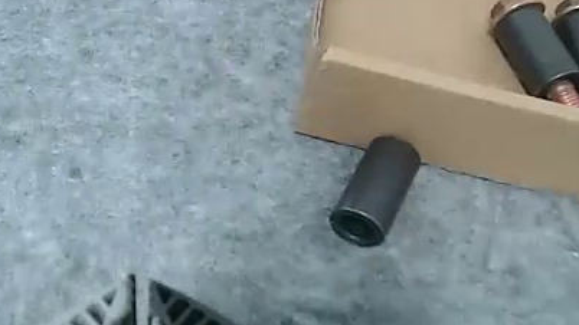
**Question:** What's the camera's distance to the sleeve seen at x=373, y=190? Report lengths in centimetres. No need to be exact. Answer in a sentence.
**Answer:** The sleeve seen at x=373, y=190 appears at a camera distance of 20 cm.

